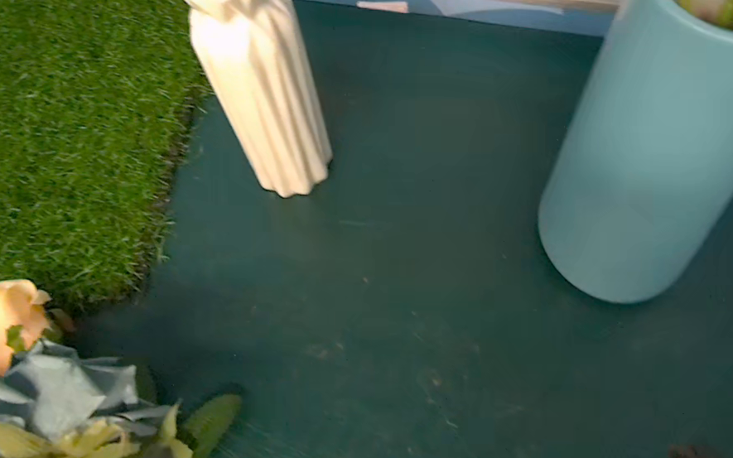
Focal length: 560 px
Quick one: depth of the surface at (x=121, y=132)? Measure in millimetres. About 461mm
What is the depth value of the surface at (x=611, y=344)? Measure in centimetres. About 35.4cm
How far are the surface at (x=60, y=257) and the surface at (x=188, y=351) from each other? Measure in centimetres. About 11.6cm
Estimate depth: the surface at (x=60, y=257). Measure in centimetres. About 41.4cm
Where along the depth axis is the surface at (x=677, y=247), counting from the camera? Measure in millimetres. About 297mm
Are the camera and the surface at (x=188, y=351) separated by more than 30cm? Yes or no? Yes
